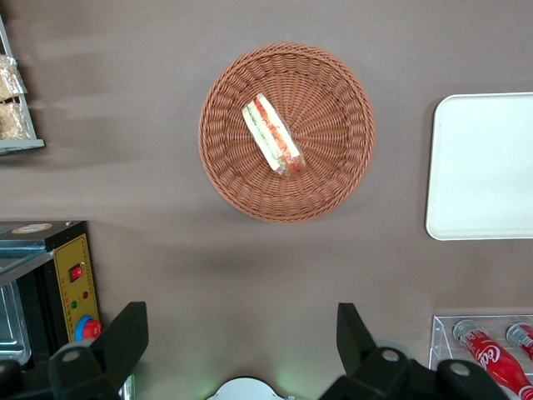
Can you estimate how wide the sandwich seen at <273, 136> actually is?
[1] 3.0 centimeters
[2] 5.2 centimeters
2

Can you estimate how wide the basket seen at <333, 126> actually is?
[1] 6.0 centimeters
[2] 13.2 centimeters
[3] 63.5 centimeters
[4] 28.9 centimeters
4

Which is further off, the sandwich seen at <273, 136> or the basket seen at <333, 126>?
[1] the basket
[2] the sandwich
1

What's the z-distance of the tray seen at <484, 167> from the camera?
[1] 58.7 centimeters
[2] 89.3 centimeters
1

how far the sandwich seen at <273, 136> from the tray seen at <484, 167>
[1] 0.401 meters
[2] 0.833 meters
1

